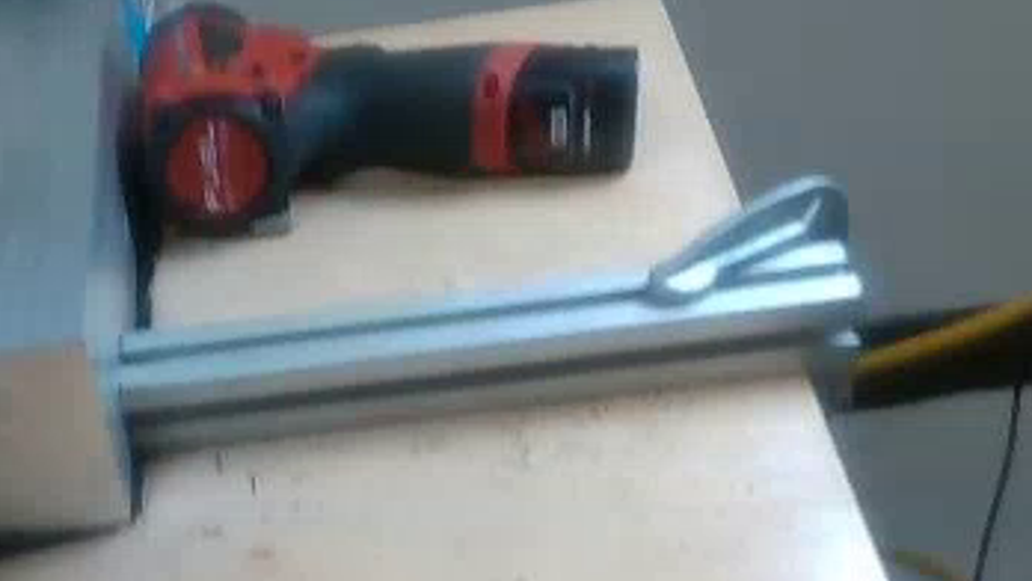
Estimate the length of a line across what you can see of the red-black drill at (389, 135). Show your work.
True size ≈ 18.6 cm
Opposite edges: (141, 113), (631, 158)
Apparent size = √((631 − 141)² + (158 − 113)²) = 492 px
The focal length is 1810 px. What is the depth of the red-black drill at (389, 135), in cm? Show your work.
Depth = focal length × true size ÷ apparent size = 1810 × 18.6 ÷ 492 = 68.4 cm
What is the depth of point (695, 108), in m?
0.718
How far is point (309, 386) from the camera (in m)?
0.592
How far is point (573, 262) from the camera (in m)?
0.655
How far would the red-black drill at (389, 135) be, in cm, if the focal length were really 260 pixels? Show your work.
Depth = focal length × true size ÷ apparent size = 260 × 18.6 ÷ 492 = 9.8 cm
